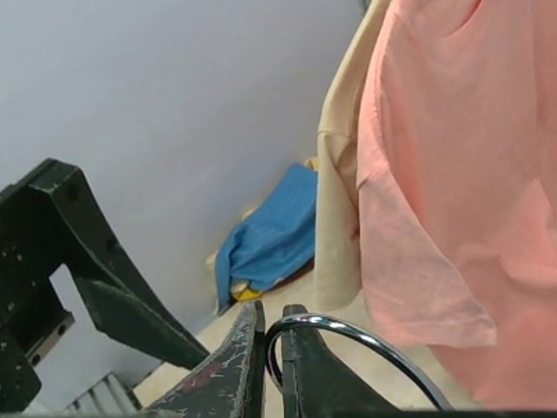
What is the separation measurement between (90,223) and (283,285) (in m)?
0.70

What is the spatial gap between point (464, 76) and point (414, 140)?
0.11 metres

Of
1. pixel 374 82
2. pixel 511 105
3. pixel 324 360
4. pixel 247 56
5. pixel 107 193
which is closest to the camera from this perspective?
pixel 324 360

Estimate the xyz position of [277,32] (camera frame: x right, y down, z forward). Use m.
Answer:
(-0.001, -0.288, 0.903)

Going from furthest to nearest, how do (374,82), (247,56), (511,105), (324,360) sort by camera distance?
(247,56) → (511,105) → (374,82) → (324,360)

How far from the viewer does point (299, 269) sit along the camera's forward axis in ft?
3.10

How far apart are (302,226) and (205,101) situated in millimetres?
255

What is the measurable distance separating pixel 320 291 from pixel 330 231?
0.08 metres

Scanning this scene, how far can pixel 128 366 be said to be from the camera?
885mm

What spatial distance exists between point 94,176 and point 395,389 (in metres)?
0.52

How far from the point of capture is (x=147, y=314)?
258 millimetres

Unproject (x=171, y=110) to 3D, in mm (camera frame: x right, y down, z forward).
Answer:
(-162, -149, 836)

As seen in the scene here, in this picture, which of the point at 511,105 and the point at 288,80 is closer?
the point at 511,105

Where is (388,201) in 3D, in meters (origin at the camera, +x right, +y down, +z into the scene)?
(0.088, -0.006, 0.431)

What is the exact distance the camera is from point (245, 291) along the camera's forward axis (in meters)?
0.93

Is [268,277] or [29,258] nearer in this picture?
[29,258]

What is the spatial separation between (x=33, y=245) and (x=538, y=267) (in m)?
0.57

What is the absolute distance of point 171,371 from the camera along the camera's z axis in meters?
0.88

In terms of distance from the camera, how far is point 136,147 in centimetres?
82.1

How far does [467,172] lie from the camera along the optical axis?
1.869 ft

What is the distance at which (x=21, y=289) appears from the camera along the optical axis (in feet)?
0.78

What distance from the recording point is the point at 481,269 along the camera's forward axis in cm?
62.3

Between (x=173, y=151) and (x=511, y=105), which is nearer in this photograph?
(x=511, y=105)
